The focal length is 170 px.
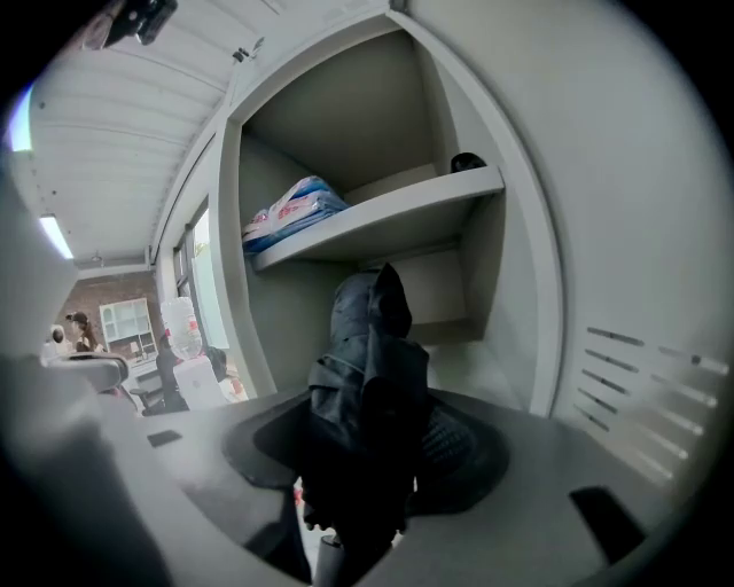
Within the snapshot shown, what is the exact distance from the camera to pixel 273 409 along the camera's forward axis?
0.069 m

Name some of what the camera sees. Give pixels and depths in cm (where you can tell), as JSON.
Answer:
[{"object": "packet", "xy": [291, 205], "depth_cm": 14.7}, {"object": "folded umbrella", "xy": [367, 367]}, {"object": "shelf", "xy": [390, 225]}]

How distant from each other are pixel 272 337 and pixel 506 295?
0.290 meters

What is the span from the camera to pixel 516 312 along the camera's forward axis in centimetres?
12.7

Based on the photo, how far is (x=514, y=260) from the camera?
11.7 cm

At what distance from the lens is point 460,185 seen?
10.7 centimetres

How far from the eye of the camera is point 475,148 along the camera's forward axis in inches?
4.52

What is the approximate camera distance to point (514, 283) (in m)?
0.125

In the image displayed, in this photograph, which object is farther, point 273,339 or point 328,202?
point 273,339

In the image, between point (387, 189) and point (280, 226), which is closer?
point (280, 226)

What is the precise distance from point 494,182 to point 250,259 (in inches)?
10.90

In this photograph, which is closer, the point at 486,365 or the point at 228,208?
the point at 228,208

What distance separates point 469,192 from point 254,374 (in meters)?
0.263

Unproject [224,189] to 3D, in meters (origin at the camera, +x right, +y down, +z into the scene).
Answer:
(-0.163, -0.122, 0.146)

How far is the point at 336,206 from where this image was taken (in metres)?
0.157

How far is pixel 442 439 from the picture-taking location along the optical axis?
0.225 ft

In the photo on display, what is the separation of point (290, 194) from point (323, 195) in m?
0.032

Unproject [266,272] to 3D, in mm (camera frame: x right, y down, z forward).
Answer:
(-145, -35, 229)
